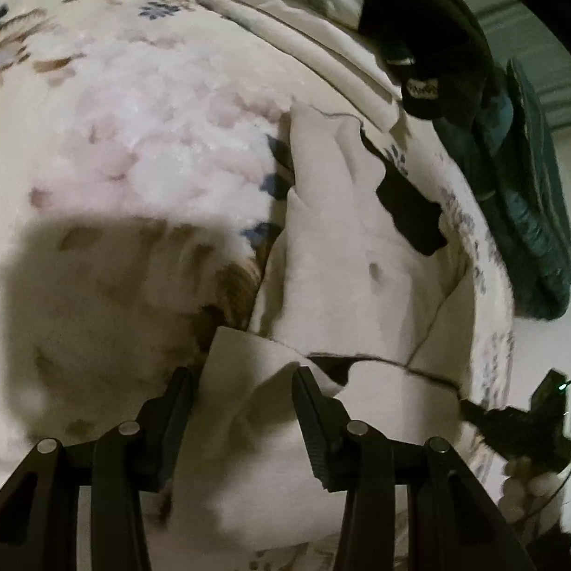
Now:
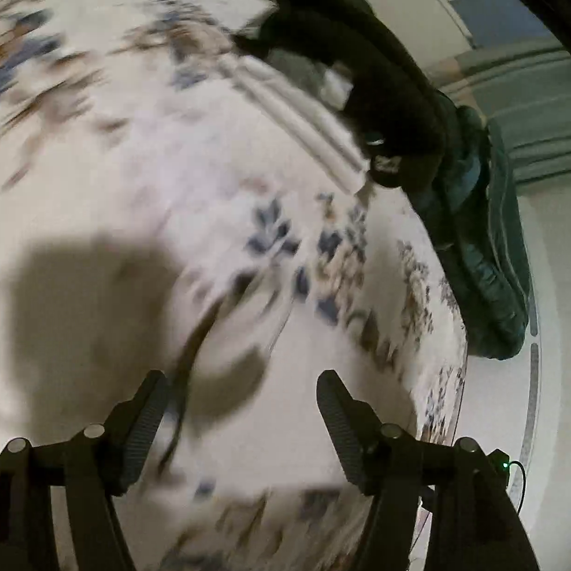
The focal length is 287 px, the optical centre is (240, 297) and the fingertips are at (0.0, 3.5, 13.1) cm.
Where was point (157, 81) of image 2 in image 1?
[119, 16]
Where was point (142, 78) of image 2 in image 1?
[100, 17]
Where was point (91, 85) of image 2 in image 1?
[36, 33]
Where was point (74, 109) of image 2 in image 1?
[14, 59]
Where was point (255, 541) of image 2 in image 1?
[300, 570]
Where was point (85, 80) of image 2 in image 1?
[29, 31]
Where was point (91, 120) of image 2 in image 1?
[35, 64]
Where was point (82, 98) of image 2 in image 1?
[24, 46]
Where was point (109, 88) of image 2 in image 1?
[58, 32]
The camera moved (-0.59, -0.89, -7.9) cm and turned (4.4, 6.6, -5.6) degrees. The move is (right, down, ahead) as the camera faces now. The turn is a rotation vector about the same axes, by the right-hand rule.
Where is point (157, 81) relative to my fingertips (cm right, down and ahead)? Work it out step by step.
Same point in image 1: (119, 16)
Lens distortion: too large to triangulate
Depth by eye ≈ 20.1 cm
Right of the camera ≈ -7.8 cm
Down from the camera ≈ -20.2 cm
From the fingertips = (right, down, depth) - fingertips = (-7.8, -20.2, 20.1) - (0.0, 3.5, 13.1) = (-7.8, -23.7, 7.0) cm
Would closing now pinch that exact spot? no
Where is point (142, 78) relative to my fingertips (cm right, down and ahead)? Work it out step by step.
Same point in image 1: (100, 17)
Lens distortion: too large to triangulate
Depth by eye ≈ 19.2 cm
Right of the camera ≈ -9.0 cm
Down from the camera ≈ -20.0 cm
From the fingertips = (right, down, depth) - fingertips = (-9.0, -20.0, 19.2) - (0.0, 3.5, 13.1) = (-9.0, -23.5, 6.1) cm
Would closing now pinch that exact spot? no
